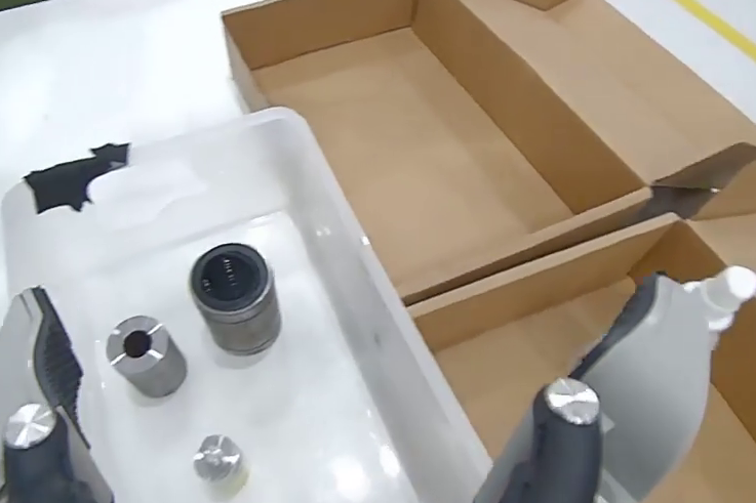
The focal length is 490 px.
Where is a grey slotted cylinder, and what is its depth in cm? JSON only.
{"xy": [147, 354], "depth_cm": 29.5}
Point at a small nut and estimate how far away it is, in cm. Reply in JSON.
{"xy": [223, 463], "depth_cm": 27.0}
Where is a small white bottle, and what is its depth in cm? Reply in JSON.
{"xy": [727, 290], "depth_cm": 20.6}
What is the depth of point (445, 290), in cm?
30.0
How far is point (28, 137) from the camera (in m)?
0.462
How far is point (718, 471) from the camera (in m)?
0.291
